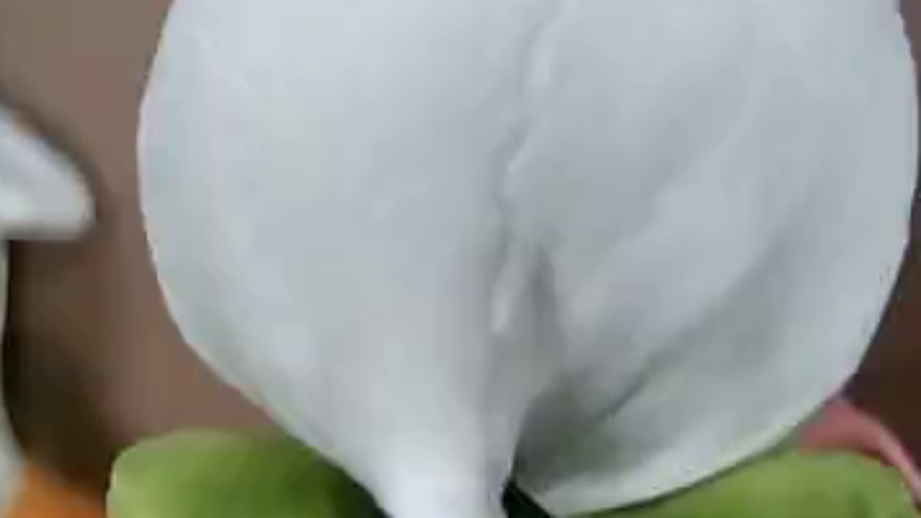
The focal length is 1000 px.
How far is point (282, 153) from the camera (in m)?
0.128
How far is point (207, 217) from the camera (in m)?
0.137
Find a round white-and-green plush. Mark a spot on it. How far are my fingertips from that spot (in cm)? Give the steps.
Where the fingertips would meet: pixel (456, 490), depth ≈ 15.6 cm
Round white-and-green plush: pixel (527, 112), depth ≈ 12.3 cm
Ahead = object depth − fingertip depth = 12.3 − 15.6 = -3.3 cm
Right of the fingertips ≈ 1.0 cm
Down from the fingertips ≈ -5.8 cm
Total distance = √(ahead² + right² + down²) = √((-3.3)² + 1.0² + (-5.8)²) = 6.7 cm
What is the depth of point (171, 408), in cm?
42.0
